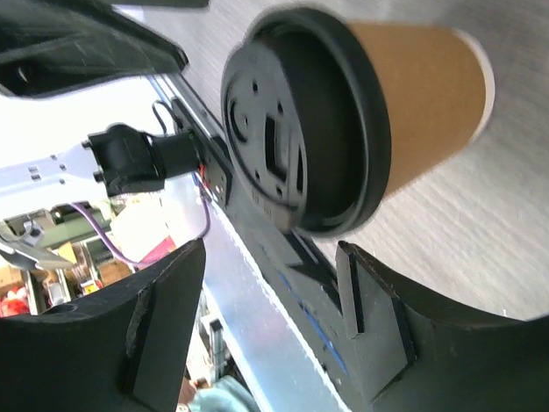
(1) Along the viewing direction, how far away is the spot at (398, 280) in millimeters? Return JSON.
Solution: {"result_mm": 96}
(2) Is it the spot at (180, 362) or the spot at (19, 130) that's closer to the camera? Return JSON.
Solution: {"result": "spot at (180, 362)"}
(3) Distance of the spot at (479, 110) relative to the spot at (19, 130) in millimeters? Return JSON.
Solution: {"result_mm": 767}
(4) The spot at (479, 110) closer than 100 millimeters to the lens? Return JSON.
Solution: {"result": false}
